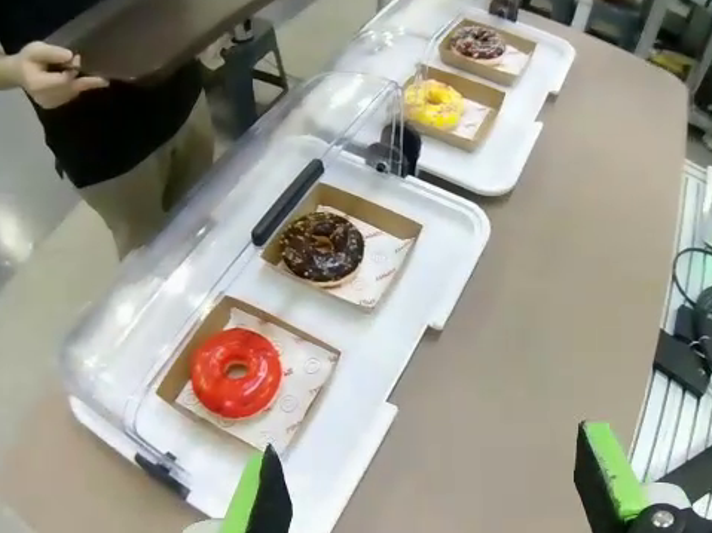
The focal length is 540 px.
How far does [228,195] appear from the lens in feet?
1.471

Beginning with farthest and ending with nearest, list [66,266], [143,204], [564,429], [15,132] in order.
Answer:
[15,132], [66,266], [143,204], [564,429]

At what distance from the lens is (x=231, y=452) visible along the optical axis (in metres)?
0.473

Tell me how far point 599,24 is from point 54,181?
249.8cm

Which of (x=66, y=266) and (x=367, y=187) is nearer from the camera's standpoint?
(x=367, y=187)

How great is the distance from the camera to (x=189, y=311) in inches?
14.85

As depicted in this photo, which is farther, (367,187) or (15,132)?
(15,132)

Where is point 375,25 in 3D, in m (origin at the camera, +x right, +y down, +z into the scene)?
(0.022, -0.305, 0.638)

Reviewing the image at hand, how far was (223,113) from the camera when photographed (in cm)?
191.6

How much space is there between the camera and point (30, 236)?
5.553 feet

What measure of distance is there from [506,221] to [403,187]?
13.8cm

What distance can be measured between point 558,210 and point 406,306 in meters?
0.264

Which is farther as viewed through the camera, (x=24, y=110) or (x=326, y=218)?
(x=24, y=110)

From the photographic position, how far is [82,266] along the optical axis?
63.63 inches

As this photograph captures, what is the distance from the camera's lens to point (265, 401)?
49.8 cm

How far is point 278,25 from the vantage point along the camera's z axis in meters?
2.349

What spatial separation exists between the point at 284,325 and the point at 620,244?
44.7 cm

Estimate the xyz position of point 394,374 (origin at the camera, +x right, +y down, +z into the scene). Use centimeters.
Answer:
(3.8, 10.8, 53.0)

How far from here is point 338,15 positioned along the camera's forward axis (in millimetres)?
2425

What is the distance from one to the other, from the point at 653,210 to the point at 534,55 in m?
0.365

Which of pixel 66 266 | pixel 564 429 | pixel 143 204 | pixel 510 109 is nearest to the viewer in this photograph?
pixel 564 429

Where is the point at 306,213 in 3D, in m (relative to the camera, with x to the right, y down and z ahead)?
(-0.058, -0.064, 0.638)

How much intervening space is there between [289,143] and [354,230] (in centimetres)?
15.9
